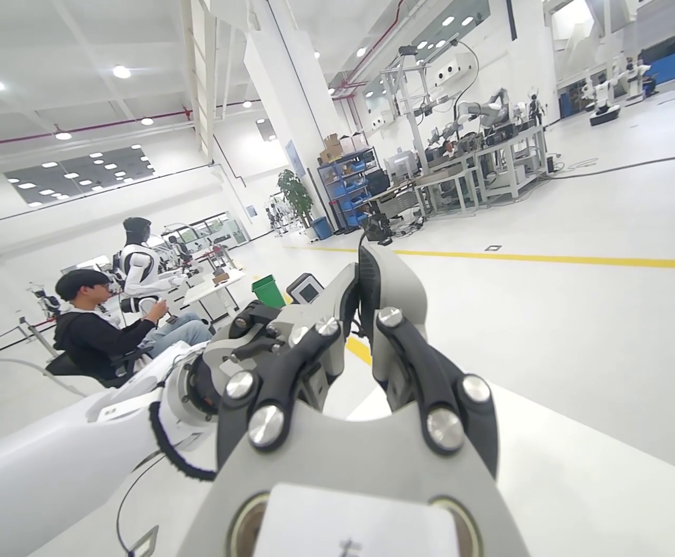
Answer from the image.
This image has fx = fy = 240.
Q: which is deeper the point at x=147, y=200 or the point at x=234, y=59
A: the point at x=147, y=200
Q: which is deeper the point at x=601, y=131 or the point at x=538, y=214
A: the point at x=601, y=131
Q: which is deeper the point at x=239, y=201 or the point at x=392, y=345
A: the point at x=239, y=201
